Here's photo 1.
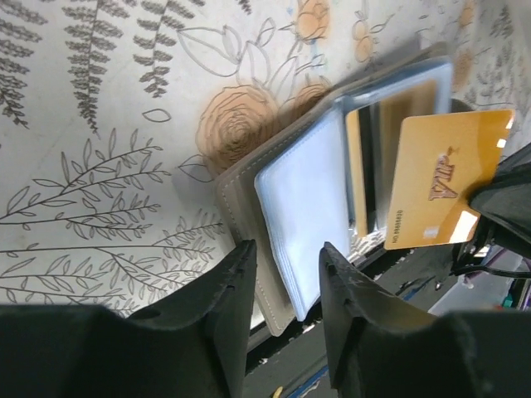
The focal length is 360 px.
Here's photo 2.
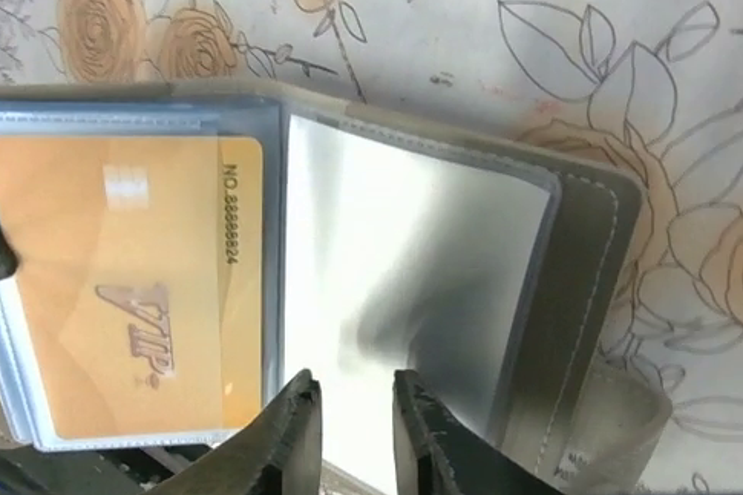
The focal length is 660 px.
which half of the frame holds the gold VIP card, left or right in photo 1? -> Right.
